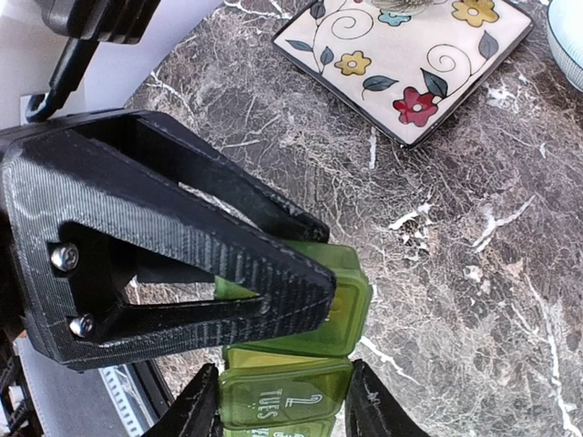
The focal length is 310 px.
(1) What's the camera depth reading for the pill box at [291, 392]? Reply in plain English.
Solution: Close to 3.2 in.
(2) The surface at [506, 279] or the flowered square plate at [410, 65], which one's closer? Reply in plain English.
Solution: Looks like the surface at [506, 279].
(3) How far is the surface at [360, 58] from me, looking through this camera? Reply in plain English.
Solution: It's 10.7 in away.
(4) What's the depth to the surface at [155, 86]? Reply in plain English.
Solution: It's roughly 16.6 in from the lens.
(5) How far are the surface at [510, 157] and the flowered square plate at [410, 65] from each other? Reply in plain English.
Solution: approx 4.9 in
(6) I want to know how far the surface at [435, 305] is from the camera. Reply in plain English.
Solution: The depth is 8.6 in.
